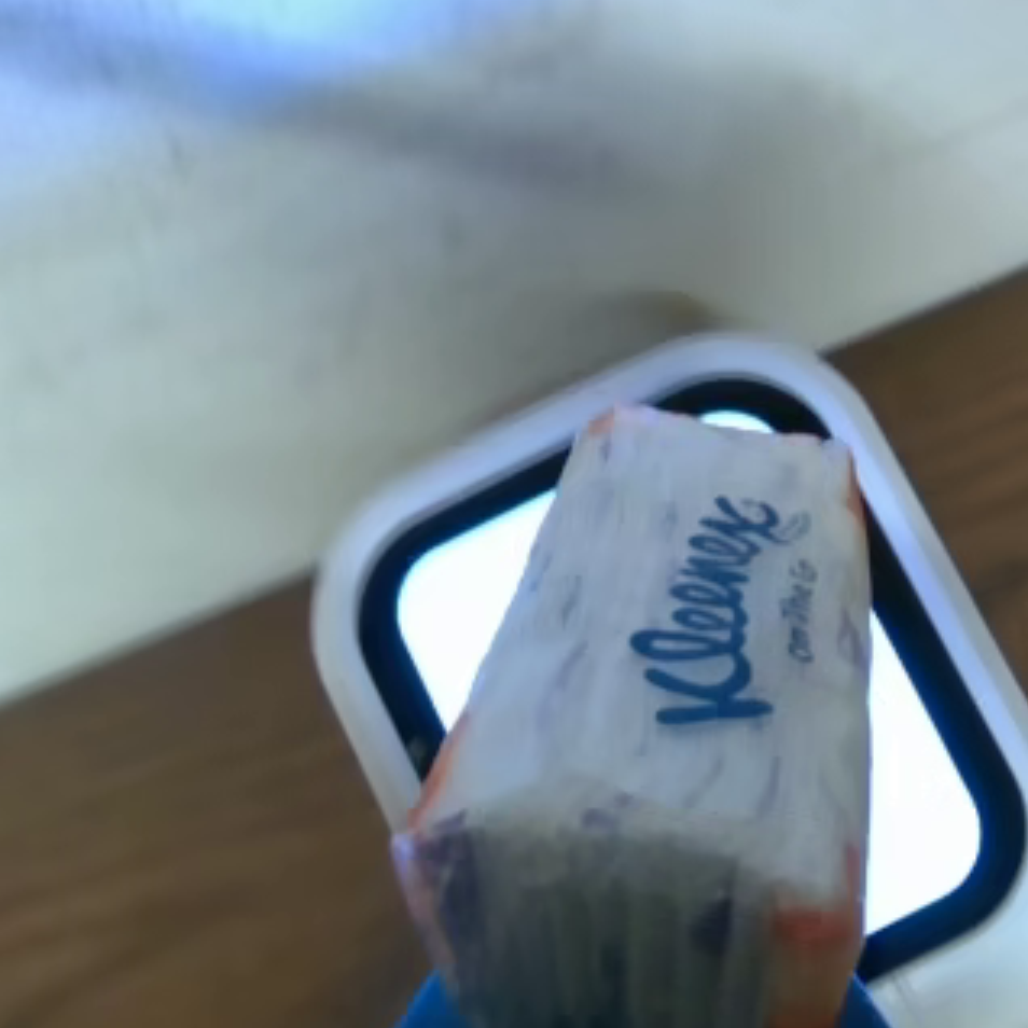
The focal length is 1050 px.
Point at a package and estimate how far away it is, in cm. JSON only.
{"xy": [631, 842], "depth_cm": 5.7}
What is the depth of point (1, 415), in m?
0.183
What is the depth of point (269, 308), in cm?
18.4
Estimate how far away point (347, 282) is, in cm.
18.6
